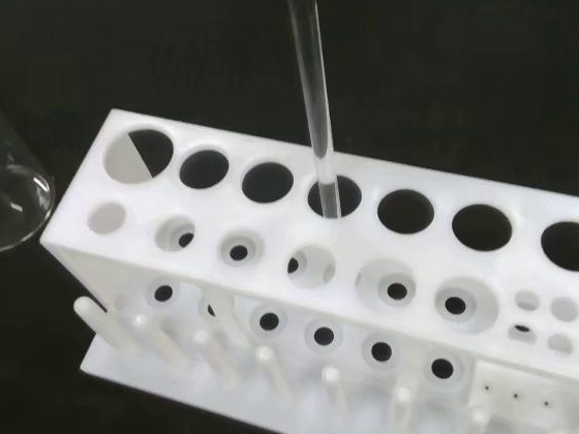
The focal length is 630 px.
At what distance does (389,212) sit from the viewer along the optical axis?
0.348 meters

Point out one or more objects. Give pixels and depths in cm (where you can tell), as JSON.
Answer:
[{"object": "white rack", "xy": [363, 306], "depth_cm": 22.5}, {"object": "glass rod", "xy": [312, 99]}]

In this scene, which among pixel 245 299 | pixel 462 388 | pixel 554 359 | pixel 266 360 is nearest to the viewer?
pixel 554 359

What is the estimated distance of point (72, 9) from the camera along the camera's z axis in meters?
0.454

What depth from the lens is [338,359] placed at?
302 mm

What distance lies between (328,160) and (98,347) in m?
0.161

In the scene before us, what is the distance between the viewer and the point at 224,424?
29.8 cm

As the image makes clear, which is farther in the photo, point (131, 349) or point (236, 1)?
point (236, 1)

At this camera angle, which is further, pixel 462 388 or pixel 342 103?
pixel 342 103

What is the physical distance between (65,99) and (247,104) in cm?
12.0

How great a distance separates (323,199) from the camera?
26.0cm

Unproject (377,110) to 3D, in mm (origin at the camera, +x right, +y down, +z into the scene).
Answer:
(53, -65, 383)

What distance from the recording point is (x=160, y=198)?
25.9 centimetres

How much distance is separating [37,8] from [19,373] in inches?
10.70

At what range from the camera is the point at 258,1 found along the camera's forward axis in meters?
0.440

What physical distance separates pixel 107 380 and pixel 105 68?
0.213m

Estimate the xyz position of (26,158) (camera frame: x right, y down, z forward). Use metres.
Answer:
(-0.142, -0.032, 0.343)

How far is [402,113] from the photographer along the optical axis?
38.0cm
